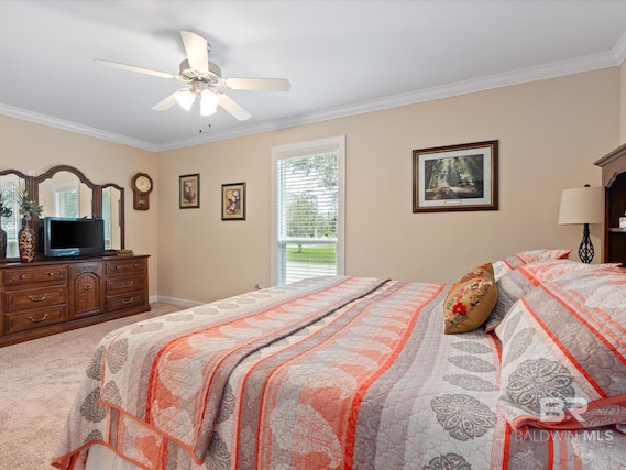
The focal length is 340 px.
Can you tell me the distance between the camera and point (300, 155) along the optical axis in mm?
4130

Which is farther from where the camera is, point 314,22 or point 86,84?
point 86,84

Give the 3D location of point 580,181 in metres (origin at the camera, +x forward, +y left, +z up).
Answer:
(2.90, -2.22, 0.45)

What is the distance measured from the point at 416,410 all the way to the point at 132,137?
529 centimetres

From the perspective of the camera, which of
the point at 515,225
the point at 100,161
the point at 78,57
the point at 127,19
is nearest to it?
the point at 127,19

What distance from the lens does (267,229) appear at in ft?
14.2

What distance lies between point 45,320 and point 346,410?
4.05 meters

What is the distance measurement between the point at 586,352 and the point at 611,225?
202cm

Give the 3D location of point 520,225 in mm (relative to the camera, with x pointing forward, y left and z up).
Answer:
(3090, -1848, 88)

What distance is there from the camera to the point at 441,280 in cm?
339

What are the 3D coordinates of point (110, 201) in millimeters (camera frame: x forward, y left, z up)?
(4646, 2878, 468)

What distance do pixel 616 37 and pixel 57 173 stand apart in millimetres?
5630

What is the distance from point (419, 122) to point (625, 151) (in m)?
1.76

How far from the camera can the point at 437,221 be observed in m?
3.40

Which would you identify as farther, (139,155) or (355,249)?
(139,155)

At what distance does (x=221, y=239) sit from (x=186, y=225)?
74 cm

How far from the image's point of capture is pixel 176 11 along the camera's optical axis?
210 cm

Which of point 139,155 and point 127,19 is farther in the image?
point 139,155

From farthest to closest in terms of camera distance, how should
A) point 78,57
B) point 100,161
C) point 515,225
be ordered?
point 100,161, point 515,225, point 78,57

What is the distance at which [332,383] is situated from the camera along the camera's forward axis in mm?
959

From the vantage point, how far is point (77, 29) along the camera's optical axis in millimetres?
2259

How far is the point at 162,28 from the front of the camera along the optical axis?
2271 millimetres

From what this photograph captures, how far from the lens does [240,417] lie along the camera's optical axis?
3.33 ft
